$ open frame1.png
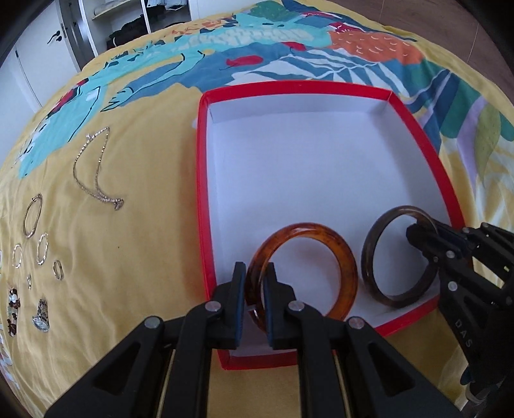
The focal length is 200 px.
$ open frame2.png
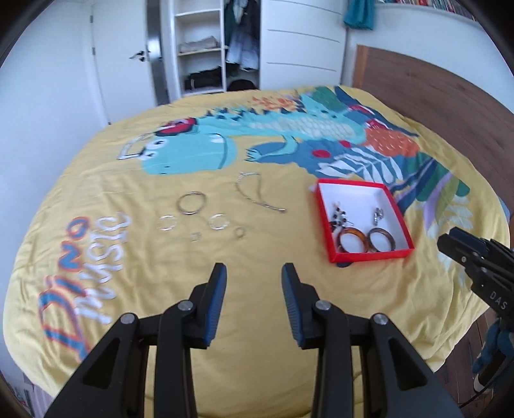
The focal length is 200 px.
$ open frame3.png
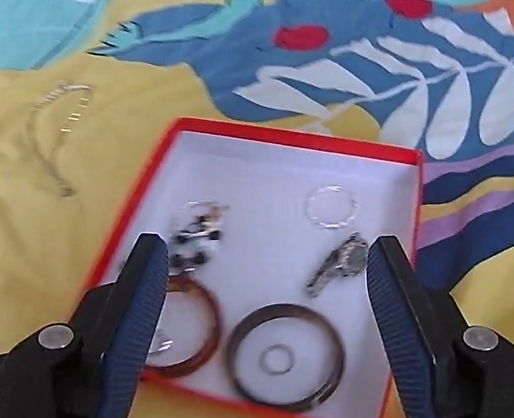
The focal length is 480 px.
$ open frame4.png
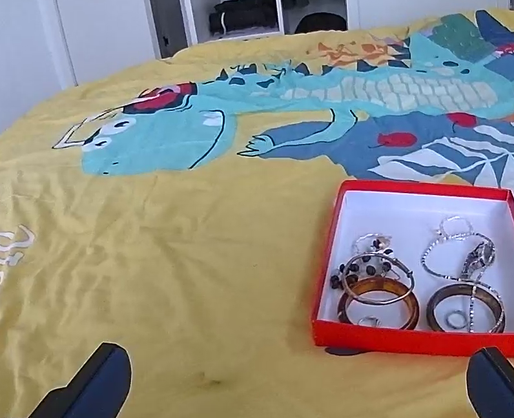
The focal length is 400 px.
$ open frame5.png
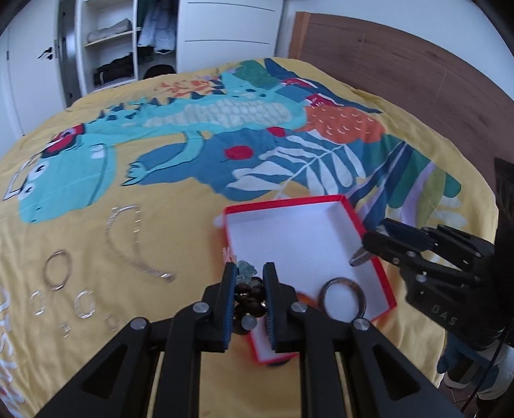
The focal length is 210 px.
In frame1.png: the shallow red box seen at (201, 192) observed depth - 12 cm
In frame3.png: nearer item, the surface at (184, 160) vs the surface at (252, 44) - the surface at (184, 160)
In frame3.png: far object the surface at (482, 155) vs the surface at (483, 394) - the surface at (482, 155)
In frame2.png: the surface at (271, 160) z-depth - 56 cm
